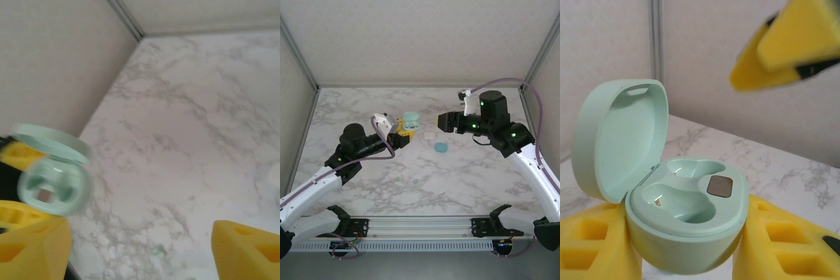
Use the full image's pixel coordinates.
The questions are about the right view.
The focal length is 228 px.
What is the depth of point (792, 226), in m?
0.066
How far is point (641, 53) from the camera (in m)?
0.775
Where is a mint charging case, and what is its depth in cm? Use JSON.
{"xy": [686, 228], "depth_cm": 5.8}
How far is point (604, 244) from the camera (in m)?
0.056
